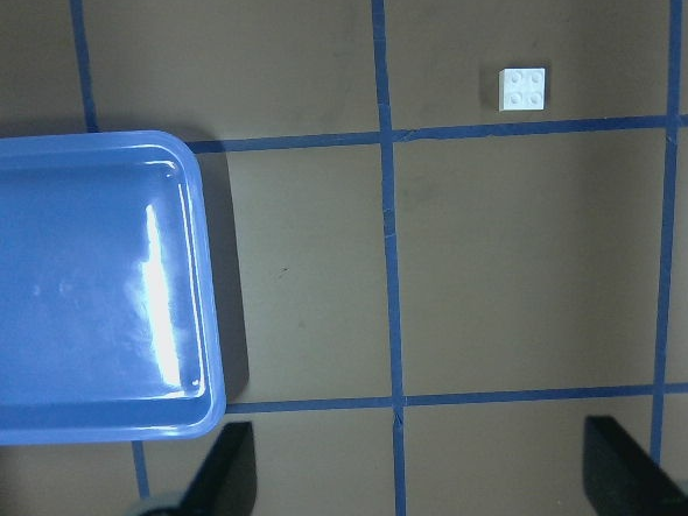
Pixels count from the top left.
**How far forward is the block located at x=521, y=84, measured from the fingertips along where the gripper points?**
I'd say 284 millimeters.

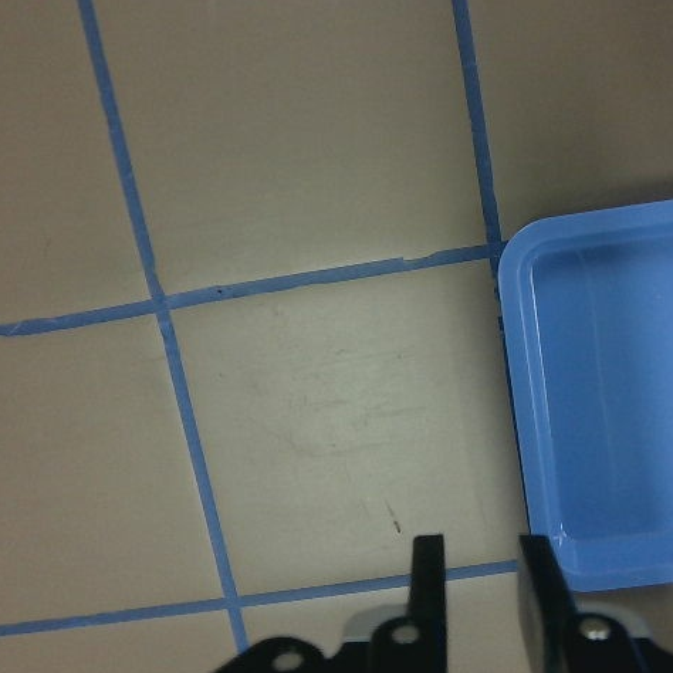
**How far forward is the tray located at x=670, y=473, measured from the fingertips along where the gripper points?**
I'd say 315 millimeters.

